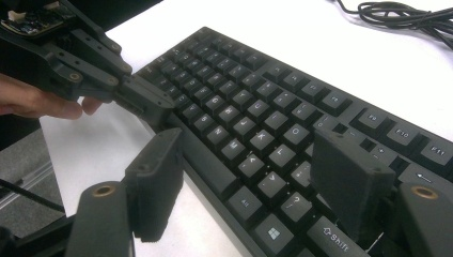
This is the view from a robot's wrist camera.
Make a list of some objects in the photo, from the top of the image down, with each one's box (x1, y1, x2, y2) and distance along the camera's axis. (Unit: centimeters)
1. coiled black cable: [337, 0, 453, 50]; 20.9 cm
2. black keyboard: [136, 28, 453, 256]; 17.8 cm

